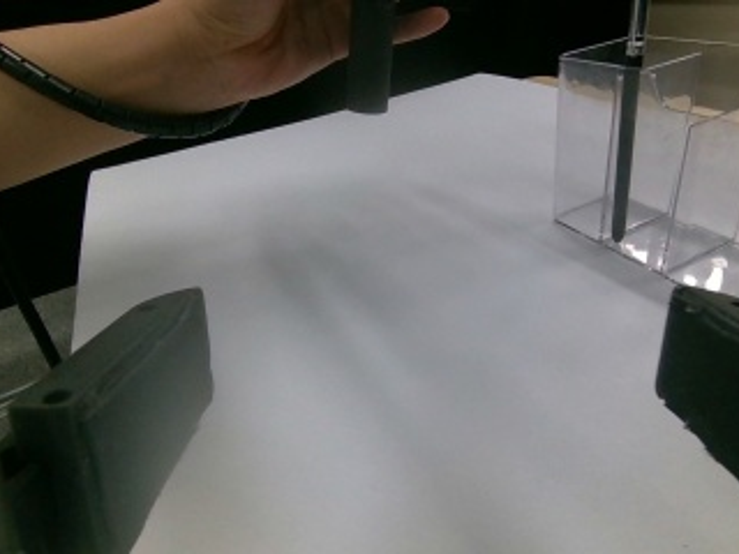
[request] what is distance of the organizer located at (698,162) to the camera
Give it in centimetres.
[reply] From the viewpoint of this photo, the organizer located at (698,162) is 21.0 cm away.
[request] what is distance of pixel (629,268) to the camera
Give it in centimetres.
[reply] From the viewpoint of this photo, pixel (629,268) is 26.2 cm away.
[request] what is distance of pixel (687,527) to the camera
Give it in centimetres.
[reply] From the viewpoint of this photo, pixel (687,527) is 14.9 cm away.
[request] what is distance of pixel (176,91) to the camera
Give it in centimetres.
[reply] From the viewpoint of this photo, pixel (176,91) is 27.6 cm away.
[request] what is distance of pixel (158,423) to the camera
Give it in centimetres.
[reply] From the viewpoint of this photo, pixel (158,423) is 7.2 cm away.
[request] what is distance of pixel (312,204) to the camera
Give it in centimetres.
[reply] From the viewpoint of this photo, pixel (312,204) is 39.1 cm away.
